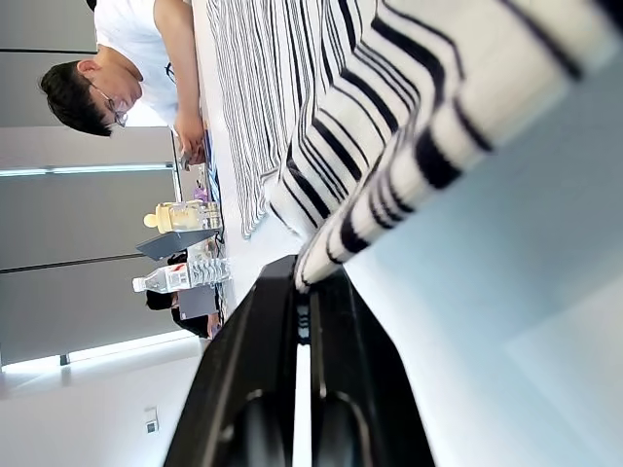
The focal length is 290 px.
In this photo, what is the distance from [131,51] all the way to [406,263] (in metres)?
1.19

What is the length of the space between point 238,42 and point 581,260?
0.36 metres

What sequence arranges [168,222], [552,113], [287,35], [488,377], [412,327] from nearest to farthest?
[552,113]
[488,377]
[412,327]
[287,35]
[168,222]

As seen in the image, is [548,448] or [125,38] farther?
[125,38]

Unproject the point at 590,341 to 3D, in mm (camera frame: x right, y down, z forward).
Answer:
(58, 19, 61)

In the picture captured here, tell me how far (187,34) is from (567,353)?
1.01m

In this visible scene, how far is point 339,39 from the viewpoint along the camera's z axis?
11.4cm

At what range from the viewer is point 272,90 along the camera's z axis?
0.716 feet

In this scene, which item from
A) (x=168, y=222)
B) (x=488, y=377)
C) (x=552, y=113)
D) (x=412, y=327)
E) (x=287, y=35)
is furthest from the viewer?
(x=168, y=222)

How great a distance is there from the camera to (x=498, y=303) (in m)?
0.08

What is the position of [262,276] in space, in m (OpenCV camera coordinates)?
(-0.014, 0.007, 0.078)

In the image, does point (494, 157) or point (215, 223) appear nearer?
point (494, 157)

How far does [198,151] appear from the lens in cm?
102.3

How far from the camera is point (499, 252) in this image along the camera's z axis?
0.254ft

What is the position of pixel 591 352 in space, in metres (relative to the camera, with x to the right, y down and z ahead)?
(0.058, 0.022, 0.061)

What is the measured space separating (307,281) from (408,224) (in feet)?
0.15

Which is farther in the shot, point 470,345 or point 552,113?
point 470,345

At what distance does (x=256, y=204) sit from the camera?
0.32 m

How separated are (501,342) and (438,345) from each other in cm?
2.4

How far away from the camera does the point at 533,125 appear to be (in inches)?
2.58

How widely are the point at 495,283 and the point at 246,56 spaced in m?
0.31

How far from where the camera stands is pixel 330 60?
4.70 inches

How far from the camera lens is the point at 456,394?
0.318 feet
